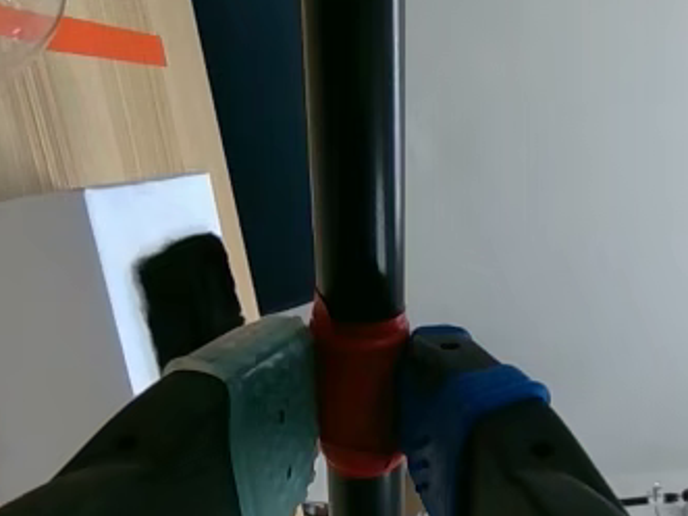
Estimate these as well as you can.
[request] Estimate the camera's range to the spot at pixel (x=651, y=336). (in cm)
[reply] 191.1 centimetres.
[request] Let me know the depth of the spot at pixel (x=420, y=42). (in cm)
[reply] 149.1 centimetres.
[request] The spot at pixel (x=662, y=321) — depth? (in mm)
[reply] 1879 millimetres.
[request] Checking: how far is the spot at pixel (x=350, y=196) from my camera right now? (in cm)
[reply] 11.1 centimetres.
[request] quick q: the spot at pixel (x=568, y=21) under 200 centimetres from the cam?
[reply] Yes.
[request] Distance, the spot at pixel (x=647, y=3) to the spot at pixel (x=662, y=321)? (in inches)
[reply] 31.1 inches.
